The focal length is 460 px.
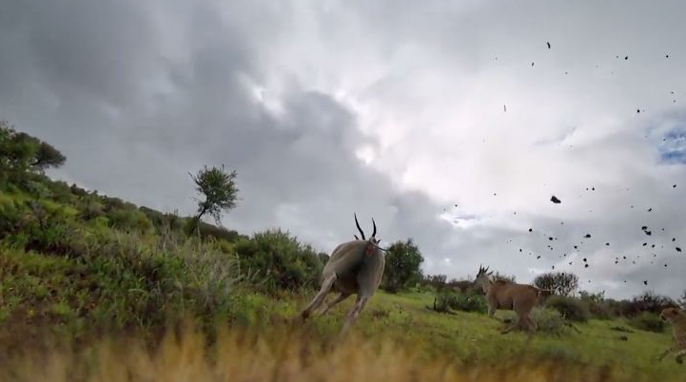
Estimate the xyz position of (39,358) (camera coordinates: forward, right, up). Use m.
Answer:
(3.26, -2.15, -1.19)

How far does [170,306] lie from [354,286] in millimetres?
4014

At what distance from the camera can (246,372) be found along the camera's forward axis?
2562mm

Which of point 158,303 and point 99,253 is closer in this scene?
point 158,303

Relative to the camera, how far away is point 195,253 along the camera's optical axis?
9.22 meters

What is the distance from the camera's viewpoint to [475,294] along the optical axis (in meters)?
24.4

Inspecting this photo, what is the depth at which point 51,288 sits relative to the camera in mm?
6424

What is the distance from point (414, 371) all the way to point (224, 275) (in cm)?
497

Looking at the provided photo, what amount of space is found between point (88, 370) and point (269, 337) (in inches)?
52.9

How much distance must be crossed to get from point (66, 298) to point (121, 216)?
623 inches

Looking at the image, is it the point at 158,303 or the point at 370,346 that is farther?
the point at 158,303

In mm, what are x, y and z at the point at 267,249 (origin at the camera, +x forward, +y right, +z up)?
(14221, -2314, -1801)

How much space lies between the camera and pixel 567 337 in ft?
47.2

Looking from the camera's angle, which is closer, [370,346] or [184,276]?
[370,346]

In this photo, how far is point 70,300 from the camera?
621cm

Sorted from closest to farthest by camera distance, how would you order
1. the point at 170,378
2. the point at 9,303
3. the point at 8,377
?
1. the point at 170,378
2. the point at 8,377
3. the point at 9,303

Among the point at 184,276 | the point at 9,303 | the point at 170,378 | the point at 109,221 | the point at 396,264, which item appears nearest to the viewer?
the point at 170,378

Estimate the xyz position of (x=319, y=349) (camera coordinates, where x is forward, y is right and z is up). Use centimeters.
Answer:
(330, -17, -113)

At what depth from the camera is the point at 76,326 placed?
16.8 feet

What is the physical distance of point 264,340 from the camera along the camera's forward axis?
10.2 ft

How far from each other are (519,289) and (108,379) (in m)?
13.9

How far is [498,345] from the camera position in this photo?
10534 millimetres

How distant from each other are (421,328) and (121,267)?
282 inches
